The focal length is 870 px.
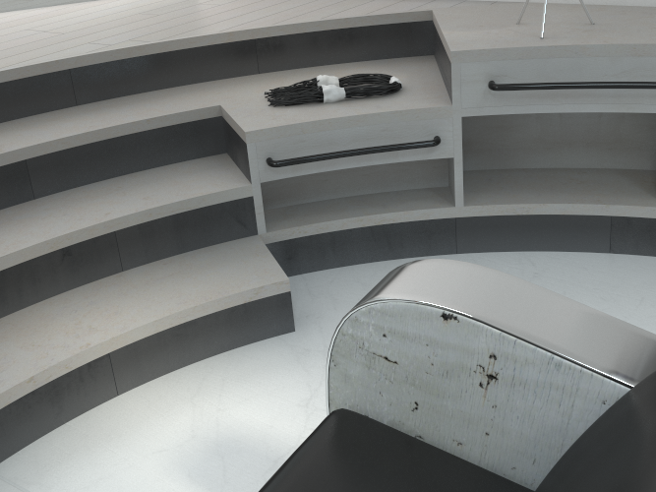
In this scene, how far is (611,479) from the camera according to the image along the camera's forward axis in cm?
99

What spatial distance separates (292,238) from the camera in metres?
2.85

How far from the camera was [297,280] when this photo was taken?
113 inches

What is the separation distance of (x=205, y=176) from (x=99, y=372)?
2.61ft

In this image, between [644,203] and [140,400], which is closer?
[140,400]

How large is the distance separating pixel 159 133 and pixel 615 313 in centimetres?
156

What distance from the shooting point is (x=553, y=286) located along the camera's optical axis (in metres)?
2.69

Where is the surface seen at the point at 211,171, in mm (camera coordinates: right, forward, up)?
(-382, 2870, 245)

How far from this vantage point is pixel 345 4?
354cm

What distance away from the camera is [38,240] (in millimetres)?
2473

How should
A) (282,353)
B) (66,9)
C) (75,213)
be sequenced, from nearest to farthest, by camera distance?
(282,353)
(75,213)
(66,9)

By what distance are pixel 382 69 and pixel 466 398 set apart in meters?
2.04

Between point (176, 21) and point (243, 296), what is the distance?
1.52 meters

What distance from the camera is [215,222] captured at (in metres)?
2.74

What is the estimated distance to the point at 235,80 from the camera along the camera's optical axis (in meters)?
3.25

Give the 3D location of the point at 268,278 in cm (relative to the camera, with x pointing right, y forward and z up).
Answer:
(-17, 252, -9)

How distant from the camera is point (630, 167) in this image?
120 inches

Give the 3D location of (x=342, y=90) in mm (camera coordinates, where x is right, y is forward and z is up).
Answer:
(49, 2864, 515)

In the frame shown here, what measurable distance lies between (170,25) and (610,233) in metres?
1.86

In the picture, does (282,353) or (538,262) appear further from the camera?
(538,262)

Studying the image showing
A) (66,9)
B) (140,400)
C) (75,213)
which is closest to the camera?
(140,400)

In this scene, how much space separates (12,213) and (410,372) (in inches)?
67.3

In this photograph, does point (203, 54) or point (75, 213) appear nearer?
point (75, 213)
